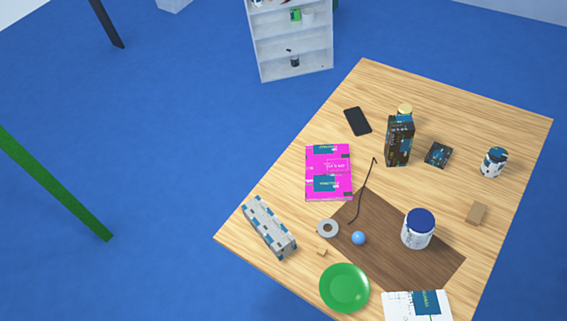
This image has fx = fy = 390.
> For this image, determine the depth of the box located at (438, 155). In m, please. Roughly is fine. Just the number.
1.4
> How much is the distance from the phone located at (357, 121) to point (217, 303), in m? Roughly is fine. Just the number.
1.3
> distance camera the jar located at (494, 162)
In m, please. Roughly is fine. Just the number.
1.3
